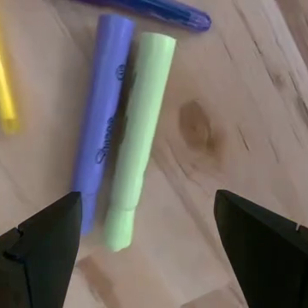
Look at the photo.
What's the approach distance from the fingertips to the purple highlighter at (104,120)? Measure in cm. 4.5
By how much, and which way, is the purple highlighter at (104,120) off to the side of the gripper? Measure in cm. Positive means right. -2.2
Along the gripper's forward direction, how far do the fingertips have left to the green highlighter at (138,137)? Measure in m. 0.044
